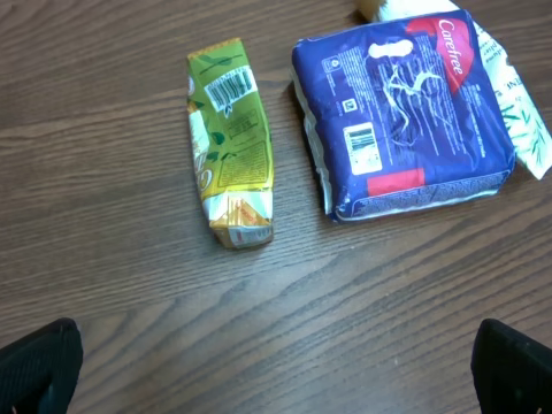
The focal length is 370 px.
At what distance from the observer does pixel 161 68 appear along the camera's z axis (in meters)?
0.312

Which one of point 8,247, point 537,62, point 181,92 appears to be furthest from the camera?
point 537,62

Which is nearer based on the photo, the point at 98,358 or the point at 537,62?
the point at 98,358

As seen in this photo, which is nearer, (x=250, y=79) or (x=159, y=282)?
(x=250, y=79)

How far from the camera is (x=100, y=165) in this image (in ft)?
0.931

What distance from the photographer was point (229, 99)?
0.808 ft

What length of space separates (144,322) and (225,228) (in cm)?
9.5

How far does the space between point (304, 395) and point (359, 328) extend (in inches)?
2.29

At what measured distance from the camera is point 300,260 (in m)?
0.273

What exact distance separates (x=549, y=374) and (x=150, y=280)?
9.45 inches

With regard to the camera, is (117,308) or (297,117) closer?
(117,308)

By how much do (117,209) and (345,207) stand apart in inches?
6.50

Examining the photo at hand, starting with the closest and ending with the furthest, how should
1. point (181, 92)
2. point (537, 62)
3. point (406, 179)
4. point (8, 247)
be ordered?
1. point (406, 179)
2. point (8, 247)
3. point (181, 92)
4. point (537, 62)

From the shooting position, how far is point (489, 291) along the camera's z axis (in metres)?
0.275

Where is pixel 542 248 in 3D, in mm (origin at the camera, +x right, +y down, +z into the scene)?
(204, 32, 287)

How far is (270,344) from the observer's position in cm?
25.5

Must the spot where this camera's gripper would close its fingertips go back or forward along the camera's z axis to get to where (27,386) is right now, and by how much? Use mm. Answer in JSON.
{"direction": "back", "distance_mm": 26}

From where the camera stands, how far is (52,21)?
1.048 ft

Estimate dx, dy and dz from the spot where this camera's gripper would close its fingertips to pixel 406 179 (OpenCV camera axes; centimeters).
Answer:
(8.5, -5.1, 14.2)

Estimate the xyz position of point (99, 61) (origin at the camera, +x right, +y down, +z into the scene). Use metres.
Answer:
(-0.149, -0.123, 0.310)

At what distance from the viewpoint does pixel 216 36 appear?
32.5 centimetres

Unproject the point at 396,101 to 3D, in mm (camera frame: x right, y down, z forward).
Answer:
(78, -69, 244)

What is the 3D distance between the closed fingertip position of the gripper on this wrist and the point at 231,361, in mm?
172

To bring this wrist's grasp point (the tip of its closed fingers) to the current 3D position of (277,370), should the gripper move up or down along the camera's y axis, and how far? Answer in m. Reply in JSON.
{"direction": "down", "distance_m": 0.076}

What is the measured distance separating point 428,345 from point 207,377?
15.4 cm

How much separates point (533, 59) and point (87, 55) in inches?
15.49

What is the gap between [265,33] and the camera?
1.079 ft
